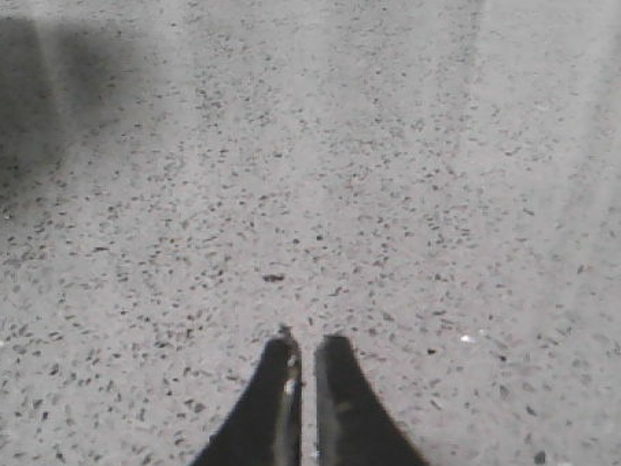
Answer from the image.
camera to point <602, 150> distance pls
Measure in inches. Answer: Around 9.6 in
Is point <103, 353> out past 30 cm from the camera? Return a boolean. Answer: False
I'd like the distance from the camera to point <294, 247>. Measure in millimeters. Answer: Around 201 mm
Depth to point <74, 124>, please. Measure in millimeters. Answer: Around 257 mm
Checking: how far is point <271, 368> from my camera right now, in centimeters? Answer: Around 10.0 cm
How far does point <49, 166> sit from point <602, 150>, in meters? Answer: Around 0.198 m
